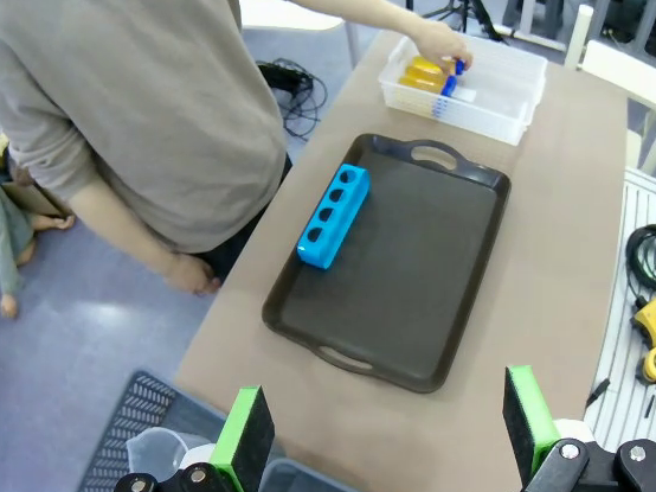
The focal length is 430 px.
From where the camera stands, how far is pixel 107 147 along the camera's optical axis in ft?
1.822

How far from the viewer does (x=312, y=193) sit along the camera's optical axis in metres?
0.751

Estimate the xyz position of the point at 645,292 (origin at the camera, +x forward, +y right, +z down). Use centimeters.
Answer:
(69.5, 63.8, 8.5)

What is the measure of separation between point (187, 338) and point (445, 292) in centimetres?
127.3

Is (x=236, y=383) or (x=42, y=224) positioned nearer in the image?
(x=236, y=383)

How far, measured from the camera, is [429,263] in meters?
0.653

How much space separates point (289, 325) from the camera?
25.36 inches

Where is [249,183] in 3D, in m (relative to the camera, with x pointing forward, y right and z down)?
(0.760, -0.142, -0.113)

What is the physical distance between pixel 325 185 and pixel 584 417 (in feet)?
2.045

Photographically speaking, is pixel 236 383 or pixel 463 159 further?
pixel 463 159

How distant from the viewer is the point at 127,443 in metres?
0.471

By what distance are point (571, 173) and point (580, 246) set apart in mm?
150

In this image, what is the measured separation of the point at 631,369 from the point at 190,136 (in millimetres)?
870

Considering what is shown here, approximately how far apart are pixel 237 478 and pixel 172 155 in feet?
1.927

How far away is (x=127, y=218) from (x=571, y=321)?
29.01 inches

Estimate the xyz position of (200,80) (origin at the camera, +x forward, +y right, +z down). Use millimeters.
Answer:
(579, -186, -242)

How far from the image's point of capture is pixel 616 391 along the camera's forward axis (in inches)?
24.79

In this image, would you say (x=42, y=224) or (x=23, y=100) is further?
(x=42, y=224)

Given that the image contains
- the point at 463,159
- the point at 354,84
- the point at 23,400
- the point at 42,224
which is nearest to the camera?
the point at 463,159

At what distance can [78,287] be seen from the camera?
182.3cm

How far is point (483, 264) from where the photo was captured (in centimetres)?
60.9

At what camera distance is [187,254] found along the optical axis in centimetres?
82.0

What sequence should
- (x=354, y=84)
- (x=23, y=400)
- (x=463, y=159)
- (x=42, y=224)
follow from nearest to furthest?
1. (x=463, y=159)
2. (x=354, y=84)
3. (x=23, y=400)
4. (x=42, y=224)
